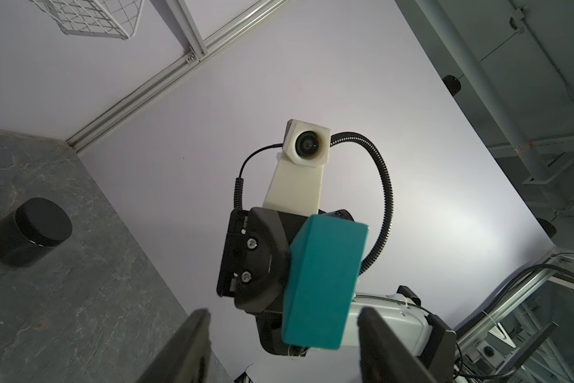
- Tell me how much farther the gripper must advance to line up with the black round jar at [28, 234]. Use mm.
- 209 mm
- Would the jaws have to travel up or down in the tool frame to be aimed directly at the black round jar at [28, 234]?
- down
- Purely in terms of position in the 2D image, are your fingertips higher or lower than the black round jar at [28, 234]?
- lower
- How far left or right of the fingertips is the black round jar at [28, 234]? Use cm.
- 32.0 cm to the left
